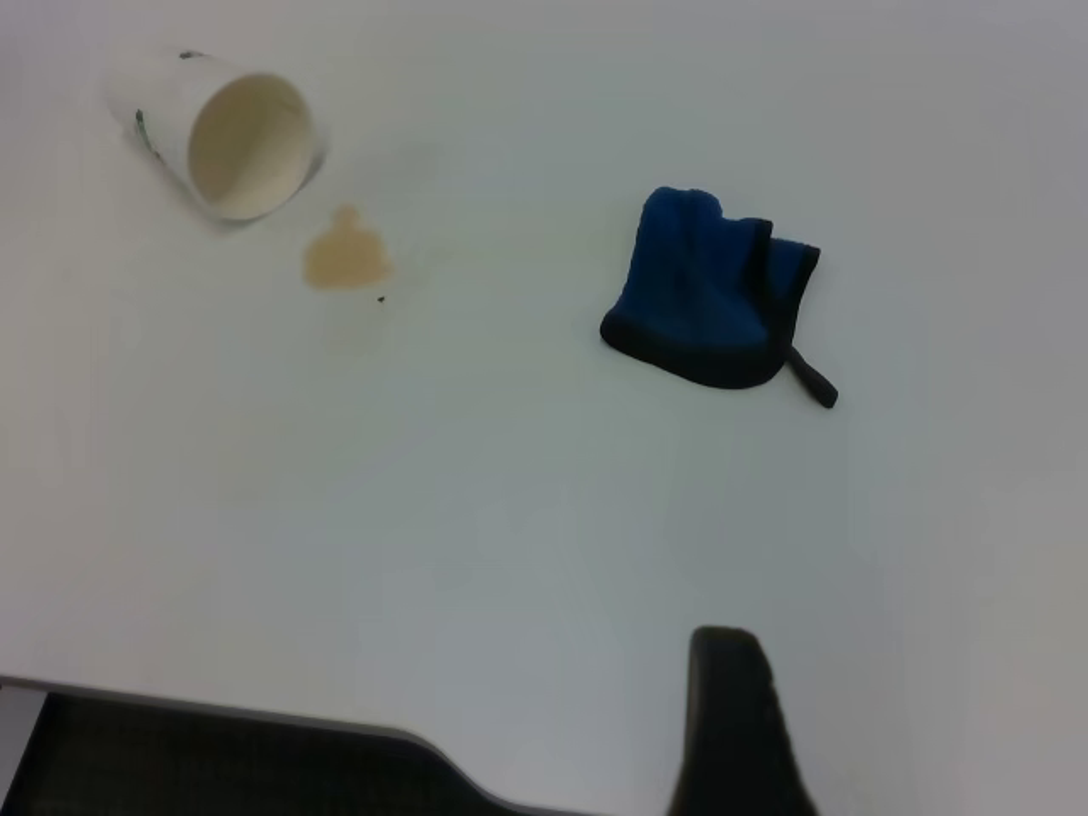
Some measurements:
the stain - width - 5.1 centimeters
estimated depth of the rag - 57.7 centimeters
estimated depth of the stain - 62.0 centimeters
